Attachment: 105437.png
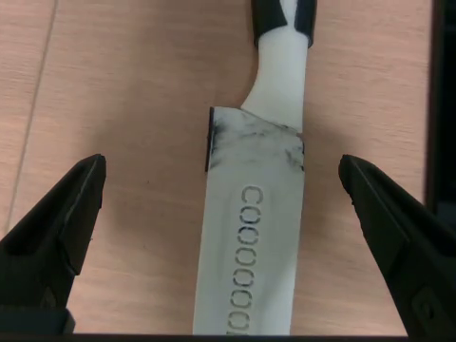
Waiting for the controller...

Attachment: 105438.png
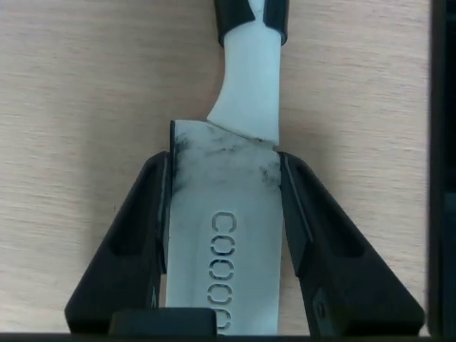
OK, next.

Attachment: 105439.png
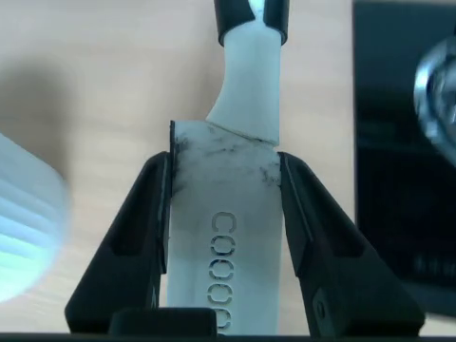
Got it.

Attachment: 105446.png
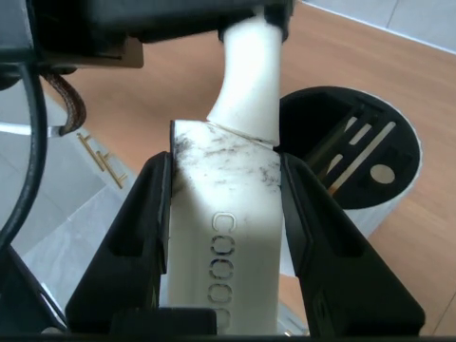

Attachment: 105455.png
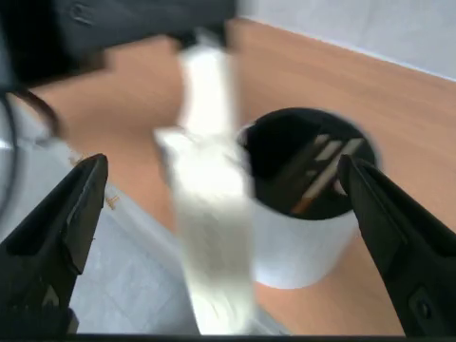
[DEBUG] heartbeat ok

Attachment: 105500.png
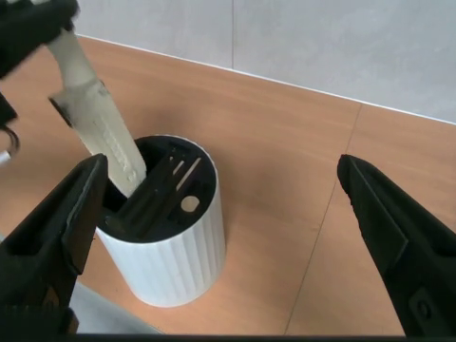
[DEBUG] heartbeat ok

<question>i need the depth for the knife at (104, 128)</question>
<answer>29.2 centimetres.</answer>
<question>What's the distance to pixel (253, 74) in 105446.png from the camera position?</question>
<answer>14.6 centimetres.</answer>
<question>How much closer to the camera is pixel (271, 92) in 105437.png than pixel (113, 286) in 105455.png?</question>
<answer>112.2 centimetres.</answer>
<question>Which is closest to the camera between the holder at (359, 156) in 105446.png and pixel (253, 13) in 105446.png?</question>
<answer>Pixel (253, 13) in 105446.png.</answer>
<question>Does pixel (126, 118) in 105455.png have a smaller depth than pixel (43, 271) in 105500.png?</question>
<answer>No.</answer>
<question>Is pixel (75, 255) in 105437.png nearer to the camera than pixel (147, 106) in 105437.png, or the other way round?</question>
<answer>Pixel (75, 255) in 105437.png.</answer>
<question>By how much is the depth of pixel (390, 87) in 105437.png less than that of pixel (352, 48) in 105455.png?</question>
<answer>55.1 centimetres.</answer>
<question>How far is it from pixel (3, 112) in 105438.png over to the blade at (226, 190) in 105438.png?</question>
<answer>10.7 centimetres.</answer>
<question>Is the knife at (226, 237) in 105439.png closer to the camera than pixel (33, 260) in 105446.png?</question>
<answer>Yes.</answer>
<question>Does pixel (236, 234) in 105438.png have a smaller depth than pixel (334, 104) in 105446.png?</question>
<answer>Yes.</answer>
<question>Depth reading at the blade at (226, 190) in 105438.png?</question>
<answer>12.0 centimetres.</answer>
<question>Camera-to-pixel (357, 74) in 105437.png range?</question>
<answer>16.4 centimetres.</answer>
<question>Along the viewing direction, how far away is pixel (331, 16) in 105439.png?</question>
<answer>44.1 centimetres.</answer>
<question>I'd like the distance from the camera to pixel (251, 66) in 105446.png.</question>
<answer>14.6 centimetres.</answer>
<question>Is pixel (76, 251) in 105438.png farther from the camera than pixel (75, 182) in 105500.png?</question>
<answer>Yes.</answer>
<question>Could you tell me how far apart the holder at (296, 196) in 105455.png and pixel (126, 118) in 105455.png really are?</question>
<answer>48.7 centimetres.</answer>
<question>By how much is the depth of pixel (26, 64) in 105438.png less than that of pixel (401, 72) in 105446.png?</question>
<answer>46.3 centimetres.</answer>
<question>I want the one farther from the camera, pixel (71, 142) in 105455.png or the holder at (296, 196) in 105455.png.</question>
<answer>Pixel (71, 142) in 105455.png.</answer>
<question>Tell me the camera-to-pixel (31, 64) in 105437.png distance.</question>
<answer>15.2 centimetres.</answer>
